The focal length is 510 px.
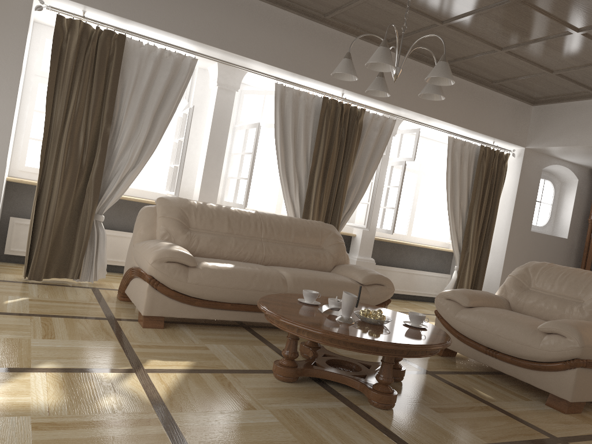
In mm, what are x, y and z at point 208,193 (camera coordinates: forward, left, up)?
(5352, 914, 299)

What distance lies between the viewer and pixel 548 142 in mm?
6446

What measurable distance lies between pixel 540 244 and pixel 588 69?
8.73 ft

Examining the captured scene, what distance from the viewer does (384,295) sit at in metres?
4.33

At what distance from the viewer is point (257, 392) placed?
2.63 metres

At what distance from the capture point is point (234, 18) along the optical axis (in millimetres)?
4746

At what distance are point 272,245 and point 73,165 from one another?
1.81m

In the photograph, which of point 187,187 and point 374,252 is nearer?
point 187,187

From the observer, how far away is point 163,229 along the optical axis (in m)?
4.00

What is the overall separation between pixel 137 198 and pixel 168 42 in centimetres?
162

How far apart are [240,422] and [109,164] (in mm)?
3069

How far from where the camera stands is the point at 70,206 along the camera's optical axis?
14.4 feet

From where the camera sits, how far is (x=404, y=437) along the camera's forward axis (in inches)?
94.4

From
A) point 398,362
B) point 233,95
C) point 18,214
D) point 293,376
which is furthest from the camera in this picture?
point 233,95

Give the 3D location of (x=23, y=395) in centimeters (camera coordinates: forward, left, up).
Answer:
(213, 113, -72)

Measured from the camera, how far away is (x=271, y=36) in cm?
493

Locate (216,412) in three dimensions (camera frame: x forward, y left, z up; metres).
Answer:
(2.30, 0.36, -0.86)

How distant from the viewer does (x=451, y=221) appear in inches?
256

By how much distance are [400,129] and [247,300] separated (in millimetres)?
4133

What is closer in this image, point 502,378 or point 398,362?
point 398,362

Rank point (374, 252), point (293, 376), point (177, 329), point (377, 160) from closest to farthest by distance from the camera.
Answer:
point (293, 376)
point (177, 329)
point (377, 160)
point (374, 252)

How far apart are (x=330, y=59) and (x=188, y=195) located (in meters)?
2.09

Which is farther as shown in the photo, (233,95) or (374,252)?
(374,252)
